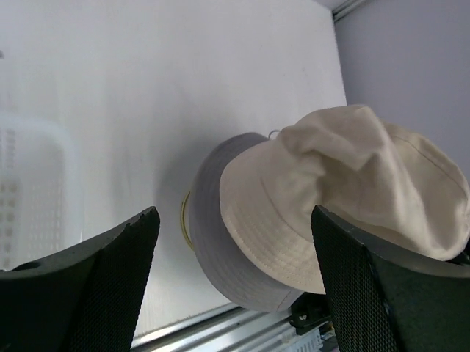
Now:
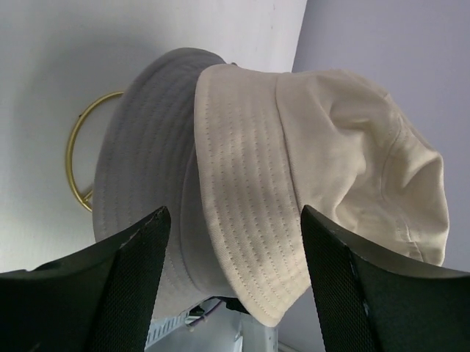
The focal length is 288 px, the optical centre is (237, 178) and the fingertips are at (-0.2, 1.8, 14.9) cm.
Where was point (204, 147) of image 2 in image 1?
[222, 206]
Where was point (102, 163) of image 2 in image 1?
[190, 225]
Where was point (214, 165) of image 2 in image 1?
[229, 212]
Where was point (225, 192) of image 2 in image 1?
[240, 224]
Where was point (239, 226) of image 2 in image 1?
[254, 239]
